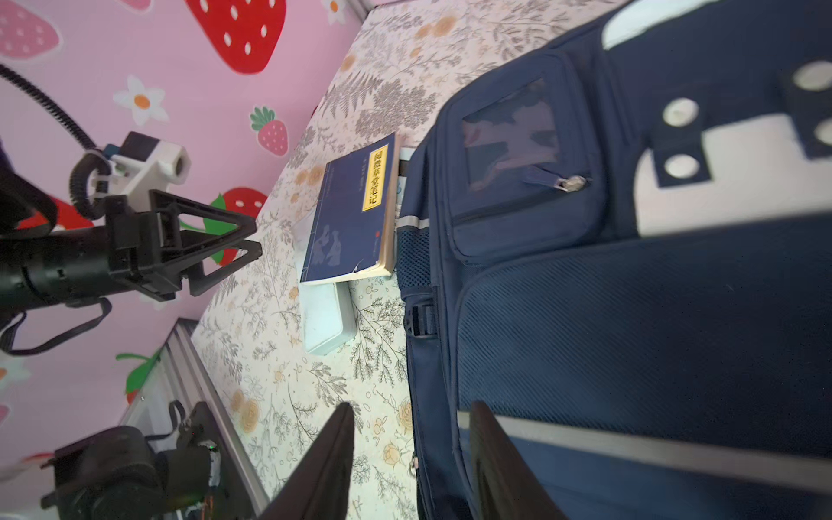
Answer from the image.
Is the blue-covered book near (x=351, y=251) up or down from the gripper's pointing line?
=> down
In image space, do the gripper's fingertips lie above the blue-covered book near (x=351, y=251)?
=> nope
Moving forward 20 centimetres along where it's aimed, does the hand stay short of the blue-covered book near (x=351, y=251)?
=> yep
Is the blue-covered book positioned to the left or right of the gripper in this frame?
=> left
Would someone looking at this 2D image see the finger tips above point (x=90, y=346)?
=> nope
